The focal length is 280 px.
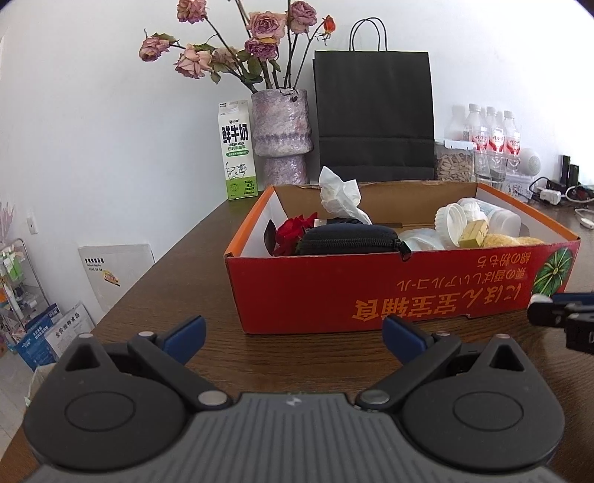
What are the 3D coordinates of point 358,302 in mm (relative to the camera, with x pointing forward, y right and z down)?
(189, 44, 38)

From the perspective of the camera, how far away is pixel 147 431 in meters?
0.041

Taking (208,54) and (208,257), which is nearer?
(208,257)

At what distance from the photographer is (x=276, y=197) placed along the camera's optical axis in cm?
37.7

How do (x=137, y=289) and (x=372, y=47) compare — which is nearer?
(x=137, y=289)

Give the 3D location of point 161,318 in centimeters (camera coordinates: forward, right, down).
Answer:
(24.3, -13.0, 6.8)

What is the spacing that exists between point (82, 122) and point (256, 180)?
2.281ft

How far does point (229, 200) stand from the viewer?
63.6 centimetres

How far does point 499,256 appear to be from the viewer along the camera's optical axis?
16.5 cm

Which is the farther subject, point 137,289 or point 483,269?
point 137,289

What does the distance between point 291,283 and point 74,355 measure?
5.48 inches

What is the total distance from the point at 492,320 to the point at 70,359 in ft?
0.912

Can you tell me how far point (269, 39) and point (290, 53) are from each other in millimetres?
69

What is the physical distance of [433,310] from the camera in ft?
0.627

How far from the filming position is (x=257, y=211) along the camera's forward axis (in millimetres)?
277

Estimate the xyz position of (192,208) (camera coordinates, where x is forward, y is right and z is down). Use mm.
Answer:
(767, -298, -116)

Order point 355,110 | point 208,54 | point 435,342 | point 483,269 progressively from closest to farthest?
point 435,342 → point 483,269 → point 208,54 → point 355,110

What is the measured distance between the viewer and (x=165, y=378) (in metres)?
0.064

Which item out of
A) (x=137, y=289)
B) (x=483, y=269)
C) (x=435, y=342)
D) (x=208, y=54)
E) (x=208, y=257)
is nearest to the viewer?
(x=435, y=342)

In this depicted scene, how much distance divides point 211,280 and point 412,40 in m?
0.704

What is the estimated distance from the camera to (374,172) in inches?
22.05

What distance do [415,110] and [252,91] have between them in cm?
35.0

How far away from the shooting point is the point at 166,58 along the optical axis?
0.581 meters
